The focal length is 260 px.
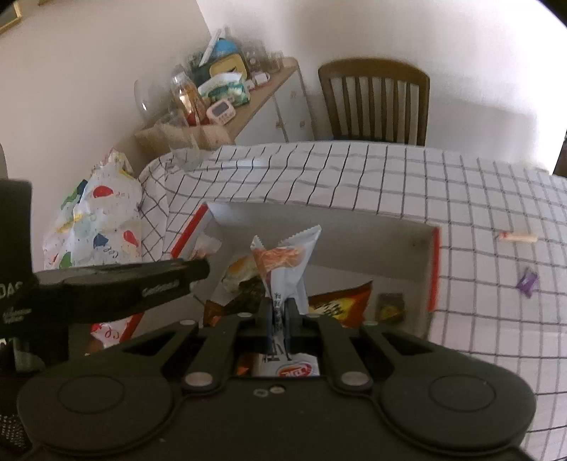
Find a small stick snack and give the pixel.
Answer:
[517,236]

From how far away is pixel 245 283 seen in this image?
0.31 metres

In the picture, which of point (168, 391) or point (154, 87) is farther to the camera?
point (154, 87)

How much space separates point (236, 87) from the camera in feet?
2.17

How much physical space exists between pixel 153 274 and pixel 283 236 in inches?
7.83

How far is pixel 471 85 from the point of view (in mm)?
669

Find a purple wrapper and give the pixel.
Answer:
(527, 281)

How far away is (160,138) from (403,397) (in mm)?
745

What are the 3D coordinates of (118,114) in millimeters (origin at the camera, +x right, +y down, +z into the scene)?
(-475, -378, 610)

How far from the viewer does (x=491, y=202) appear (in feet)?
1.03

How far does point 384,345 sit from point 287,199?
1.220 ft

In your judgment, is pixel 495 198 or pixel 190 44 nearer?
pixel 495 198

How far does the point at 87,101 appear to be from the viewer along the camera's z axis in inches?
19.88

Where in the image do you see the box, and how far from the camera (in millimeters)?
(372, 248), 269 millimeters

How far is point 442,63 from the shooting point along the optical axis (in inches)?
26.06

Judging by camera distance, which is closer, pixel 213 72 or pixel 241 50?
pixel 213 72

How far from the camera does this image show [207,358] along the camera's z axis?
0.07 meters

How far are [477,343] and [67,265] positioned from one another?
63.2 centimetres

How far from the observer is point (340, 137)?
108.2 cm

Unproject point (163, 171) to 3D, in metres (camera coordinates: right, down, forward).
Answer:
(-0.259, -0.159, 0.541)

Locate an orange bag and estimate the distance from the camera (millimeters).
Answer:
(340, 304), 241 millimeters
